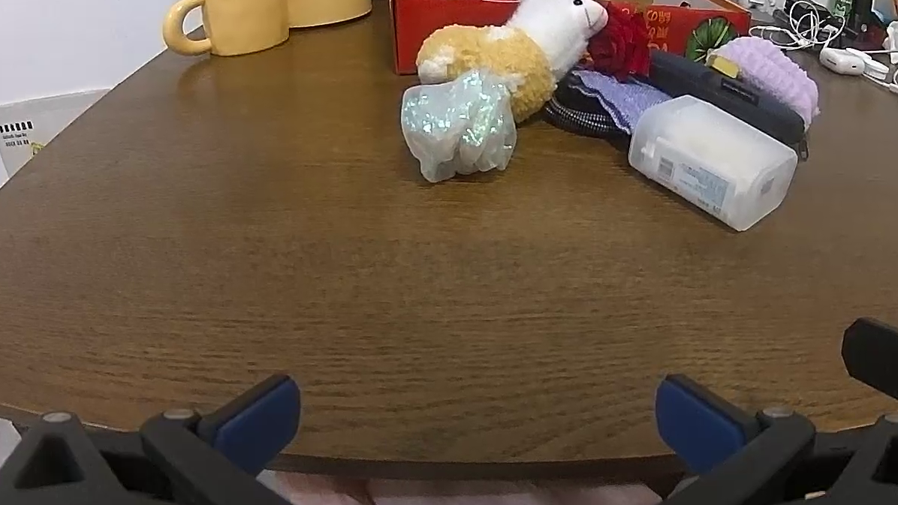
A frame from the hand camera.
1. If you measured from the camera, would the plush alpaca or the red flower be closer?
plush alpaca
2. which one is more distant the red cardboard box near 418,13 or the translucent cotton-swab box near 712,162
red cardboard box
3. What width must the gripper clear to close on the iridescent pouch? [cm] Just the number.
6.1
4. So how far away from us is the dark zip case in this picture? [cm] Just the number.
34.0
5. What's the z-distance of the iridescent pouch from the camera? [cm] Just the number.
28.3
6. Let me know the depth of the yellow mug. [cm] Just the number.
49.6
